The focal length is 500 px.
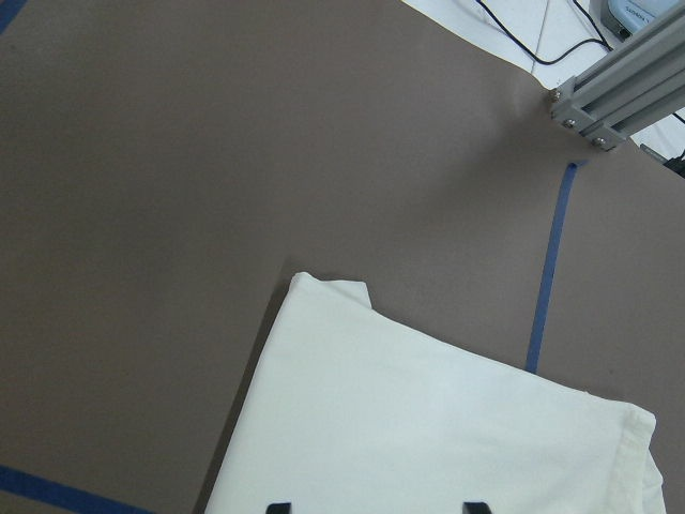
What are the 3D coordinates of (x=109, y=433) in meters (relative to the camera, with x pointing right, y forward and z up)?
(-0.119, 0.253, -0.088)

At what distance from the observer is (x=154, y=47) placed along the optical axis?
31.3 centimetres

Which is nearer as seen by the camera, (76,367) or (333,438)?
(76,367)

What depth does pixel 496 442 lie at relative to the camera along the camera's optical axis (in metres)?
0.331

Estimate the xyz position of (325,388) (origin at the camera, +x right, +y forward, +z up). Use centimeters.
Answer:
(-1.0, 29.9, -7.7)

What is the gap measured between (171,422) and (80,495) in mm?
52

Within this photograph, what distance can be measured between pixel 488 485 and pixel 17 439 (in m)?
0.271

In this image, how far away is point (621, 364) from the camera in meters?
0.388

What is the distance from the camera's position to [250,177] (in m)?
0.315

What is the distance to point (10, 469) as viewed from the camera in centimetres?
23.4

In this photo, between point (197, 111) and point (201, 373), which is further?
point (197, 111)

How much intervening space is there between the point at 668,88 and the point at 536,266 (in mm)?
156

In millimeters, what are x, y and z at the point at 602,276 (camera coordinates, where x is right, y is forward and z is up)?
(210, 403, -14)

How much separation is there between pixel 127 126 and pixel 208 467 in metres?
0.200

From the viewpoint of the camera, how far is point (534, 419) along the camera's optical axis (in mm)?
347

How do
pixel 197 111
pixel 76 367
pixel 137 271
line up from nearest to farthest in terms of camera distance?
1. pixel 76 367
2. pixel 137 271
3. pixel 197 111

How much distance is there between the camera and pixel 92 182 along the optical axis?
0.919ft

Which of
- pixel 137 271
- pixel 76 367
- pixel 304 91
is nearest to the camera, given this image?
pixel 76 367

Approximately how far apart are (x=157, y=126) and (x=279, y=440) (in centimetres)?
19.9

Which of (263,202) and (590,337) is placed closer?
(263,202)

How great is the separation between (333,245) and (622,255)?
0.258 m

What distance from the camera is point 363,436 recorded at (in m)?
0.300

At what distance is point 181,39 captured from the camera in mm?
321
